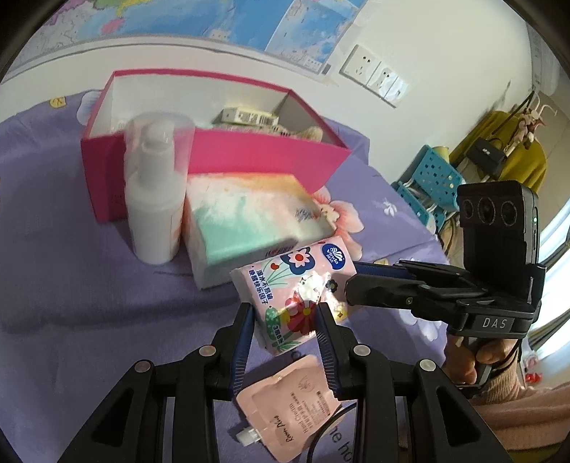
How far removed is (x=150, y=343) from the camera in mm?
121

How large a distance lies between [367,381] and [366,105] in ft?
2.001

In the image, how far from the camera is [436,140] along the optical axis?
0.738 m

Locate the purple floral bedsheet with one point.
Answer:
(67, 268)

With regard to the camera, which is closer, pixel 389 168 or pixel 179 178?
pixel 179 178

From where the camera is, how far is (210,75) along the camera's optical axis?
24.4cm

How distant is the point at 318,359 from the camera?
0.546 ft

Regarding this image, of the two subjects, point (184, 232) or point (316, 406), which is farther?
point (184, 232)

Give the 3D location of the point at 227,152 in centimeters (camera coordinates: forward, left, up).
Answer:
(17.9, 4.9, 6.8)

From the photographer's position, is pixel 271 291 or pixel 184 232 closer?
pixel 271 291

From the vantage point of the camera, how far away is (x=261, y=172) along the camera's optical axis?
0.221m

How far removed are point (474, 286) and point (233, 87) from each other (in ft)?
1.219

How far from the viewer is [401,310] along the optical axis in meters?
0.253

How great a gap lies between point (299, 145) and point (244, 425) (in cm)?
24.7

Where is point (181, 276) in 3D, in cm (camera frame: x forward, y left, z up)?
(16.5, 8.5, -3.5)

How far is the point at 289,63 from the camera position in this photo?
34.1cm

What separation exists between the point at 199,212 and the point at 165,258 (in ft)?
0.178

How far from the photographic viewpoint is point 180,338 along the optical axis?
13.4cm
